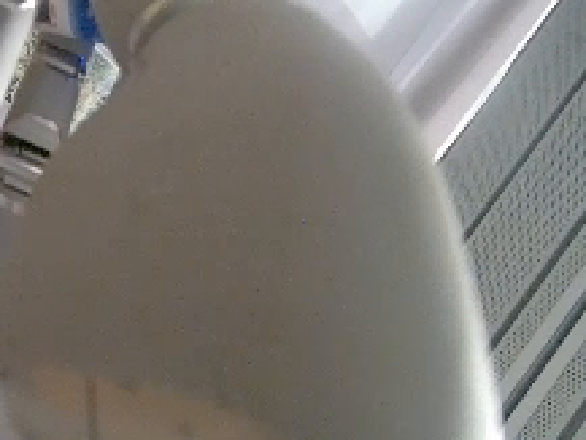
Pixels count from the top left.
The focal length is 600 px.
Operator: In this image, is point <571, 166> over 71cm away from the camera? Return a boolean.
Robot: true
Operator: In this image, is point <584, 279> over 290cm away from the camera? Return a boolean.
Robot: false
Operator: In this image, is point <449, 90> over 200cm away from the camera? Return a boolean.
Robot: false
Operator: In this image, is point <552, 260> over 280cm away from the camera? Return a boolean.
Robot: false
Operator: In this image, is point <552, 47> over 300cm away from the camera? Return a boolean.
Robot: false
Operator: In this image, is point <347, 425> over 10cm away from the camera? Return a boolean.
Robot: false
